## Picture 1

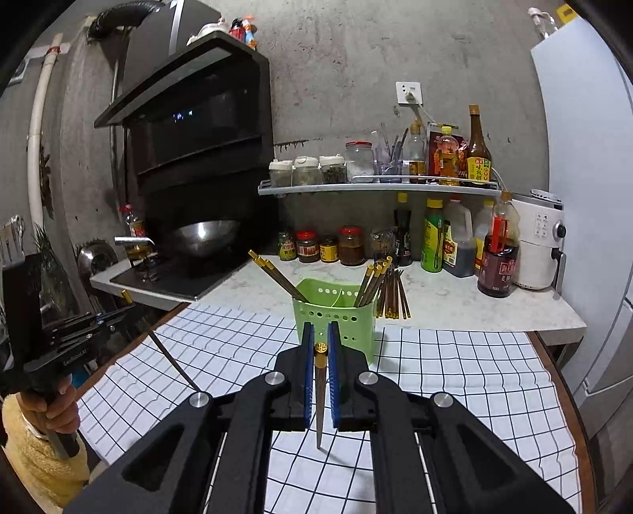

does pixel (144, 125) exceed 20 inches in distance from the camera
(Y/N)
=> Y.
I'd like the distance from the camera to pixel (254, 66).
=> Roughly 25.8 inches.
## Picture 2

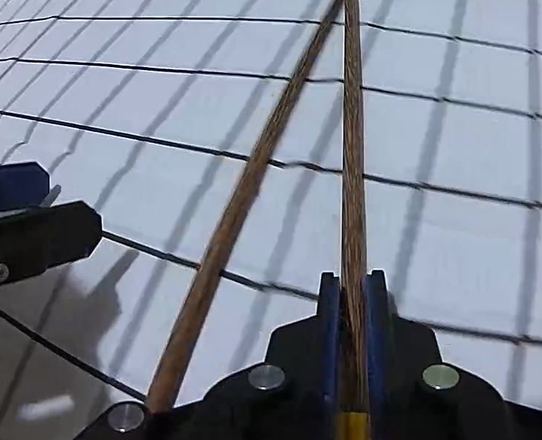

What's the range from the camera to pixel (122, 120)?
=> Roughly 8.1 inches.
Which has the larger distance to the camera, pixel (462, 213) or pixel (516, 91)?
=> I'd go with pixel (516, 91).
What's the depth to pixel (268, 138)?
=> 6.9 inches, roughly.
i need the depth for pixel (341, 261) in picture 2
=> The camera is 5.5 inches from pixel (341, 261) in picture 2.
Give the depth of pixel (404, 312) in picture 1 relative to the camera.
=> I'd estimate 22.0 inches.
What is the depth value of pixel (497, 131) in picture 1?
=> I'd estimate 22.9 inches.
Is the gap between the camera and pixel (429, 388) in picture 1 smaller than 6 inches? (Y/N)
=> N.
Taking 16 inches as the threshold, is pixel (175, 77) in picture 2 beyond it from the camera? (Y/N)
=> N.
